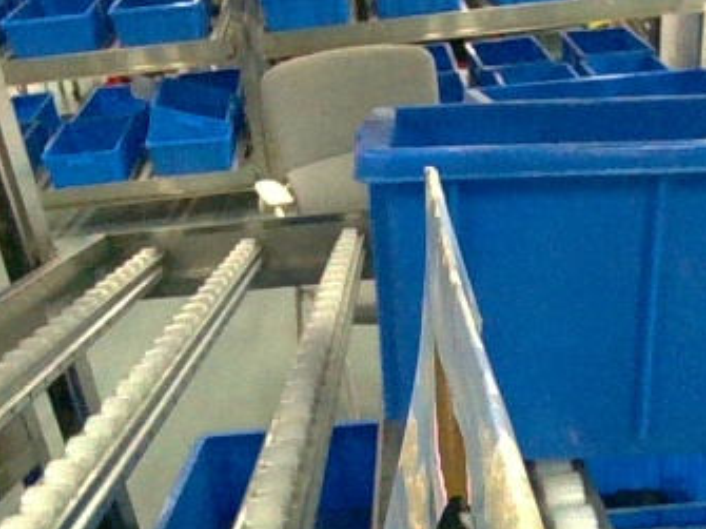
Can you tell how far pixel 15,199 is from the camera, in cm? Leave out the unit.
103.5
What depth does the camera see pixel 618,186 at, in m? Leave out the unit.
0.425
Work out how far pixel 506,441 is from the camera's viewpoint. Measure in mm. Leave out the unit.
85
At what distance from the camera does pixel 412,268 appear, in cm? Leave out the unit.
44.5
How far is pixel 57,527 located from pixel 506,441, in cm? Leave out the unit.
50.9
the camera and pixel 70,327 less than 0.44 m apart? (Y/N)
N
